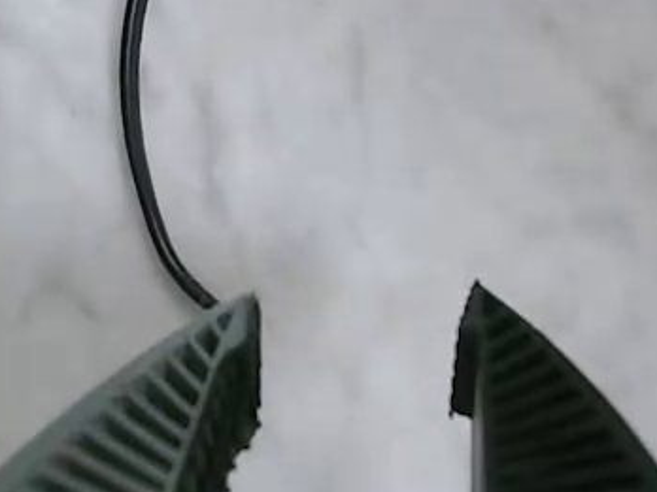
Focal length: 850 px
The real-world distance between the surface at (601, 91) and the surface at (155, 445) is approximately 11.1cm.
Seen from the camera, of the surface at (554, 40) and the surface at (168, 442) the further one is the surface at (554, 40).
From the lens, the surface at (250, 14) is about 17.5cm away.
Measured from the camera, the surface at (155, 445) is 9.8cm away.
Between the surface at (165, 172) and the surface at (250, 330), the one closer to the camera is the surface at (250, 330).
